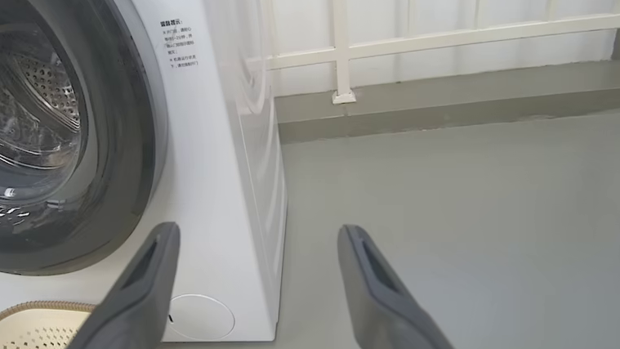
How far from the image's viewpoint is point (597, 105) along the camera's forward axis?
1.16 m

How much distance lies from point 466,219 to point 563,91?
560mm

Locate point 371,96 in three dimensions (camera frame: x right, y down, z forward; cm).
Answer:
(18.2, -23.4, 124.5)

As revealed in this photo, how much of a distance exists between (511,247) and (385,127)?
1.731 feet

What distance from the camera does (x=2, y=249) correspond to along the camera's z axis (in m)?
0.45

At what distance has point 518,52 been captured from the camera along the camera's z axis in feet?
4.14

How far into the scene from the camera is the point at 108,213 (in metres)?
0.41

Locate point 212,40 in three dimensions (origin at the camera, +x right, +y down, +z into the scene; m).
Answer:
(-0.092, -0.128, 0.370)

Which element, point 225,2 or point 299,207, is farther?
point 299,207

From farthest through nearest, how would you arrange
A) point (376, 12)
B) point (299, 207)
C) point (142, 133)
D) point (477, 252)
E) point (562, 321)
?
1. point (376, 12)
2. point (299, 207)
3. point (477, 252)
4. point (562, 321)
5. point (142, 133)

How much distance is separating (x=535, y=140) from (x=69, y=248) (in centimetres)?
107.9

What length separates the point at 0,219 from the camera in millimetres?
444

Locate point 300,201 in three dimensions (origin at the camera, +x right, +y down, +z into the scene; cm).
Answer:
(-2.3, 6.4, 94.5)

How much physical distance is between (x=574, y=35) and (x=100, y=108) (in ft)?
4.40

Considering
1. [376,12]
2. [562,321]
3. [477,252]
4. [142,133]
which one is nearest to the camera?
[142,133]

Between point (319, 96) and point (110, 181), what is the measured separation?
930mm

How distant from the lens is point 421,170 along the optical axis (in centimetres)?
102.7

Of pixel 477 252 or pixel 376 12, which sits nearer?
pixel 477 252

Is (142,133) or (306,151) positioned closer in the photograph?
(142,133)

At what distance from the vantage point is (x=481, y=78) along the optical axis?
1271mm

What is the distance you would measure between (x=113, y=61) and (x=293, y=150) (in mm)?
855

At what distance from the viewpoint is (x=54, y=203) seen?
0.43m

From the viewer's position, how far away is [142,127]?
36.2 centimetres
